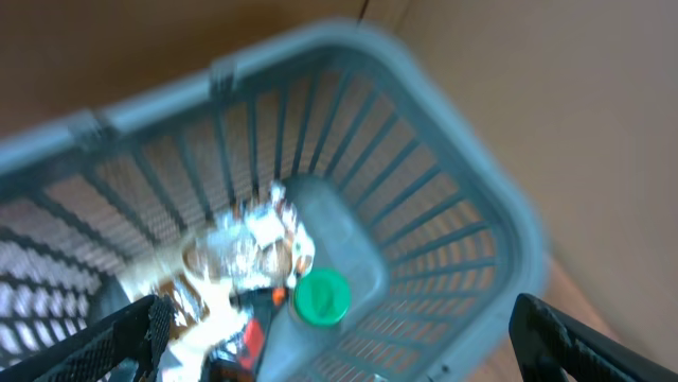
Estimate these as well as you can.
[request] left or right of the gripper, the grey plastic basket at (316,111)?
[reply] Left.
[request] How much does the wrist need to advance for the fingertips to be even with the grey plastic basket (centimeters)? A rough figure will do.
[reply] 35 cm.
